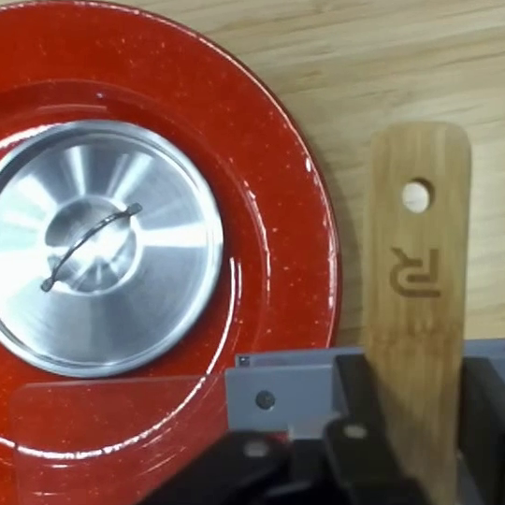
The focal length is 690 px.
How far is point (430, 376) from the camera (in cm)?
16.2
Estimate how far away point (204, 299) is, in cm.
31.3
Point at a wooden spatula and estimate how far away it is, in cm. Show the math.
Location: (413, 240)
Edges: (363, 322), (463, 327)
Size in pixels = √((463 - 363)² + (327 - 322)²) = 100 px
Real size ≈ 2.3 cm
Depth = focal length · real size / size in pixels = 690 · 2.3 / 100 = 15.9 cm
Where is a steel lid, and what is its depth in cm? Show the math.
Location: (93, 238)
Edges: (3, 159), (181, 337)
Size in pixels = √((181 - 3)² + (337 - 159)²) = 252 px
Real size ≈ 11.9 cm
Depth = focal length · real size / size in pixels = 690 · 11.9 / 252 = 32.6 cm
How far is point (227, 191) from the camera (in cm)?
32.1
